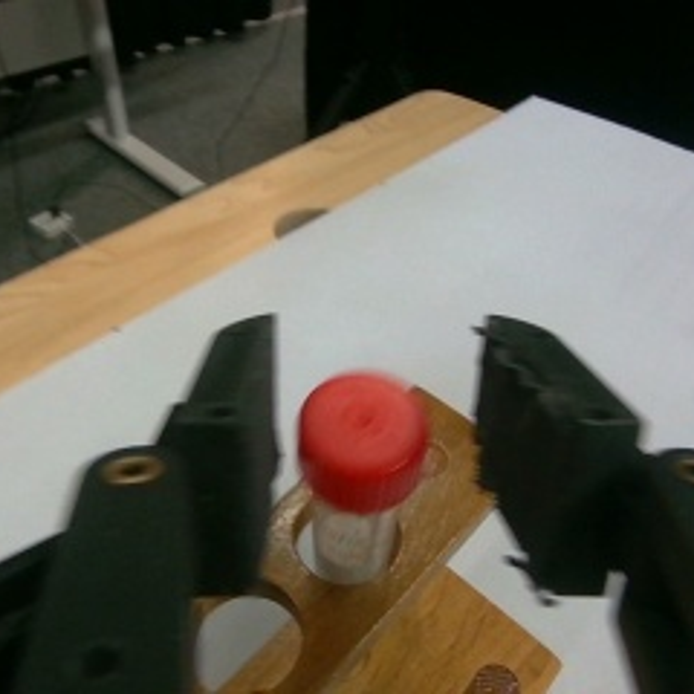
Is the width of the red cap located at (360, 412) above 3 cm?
no
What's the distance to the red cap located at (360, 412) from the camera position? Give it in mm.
82 mm
